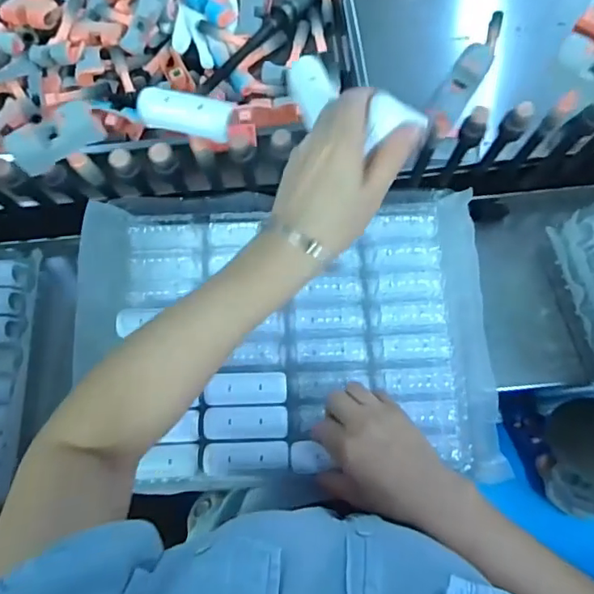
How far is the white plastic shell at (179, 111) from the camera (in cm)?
43.8
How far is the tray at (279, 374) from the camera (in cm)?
51.6
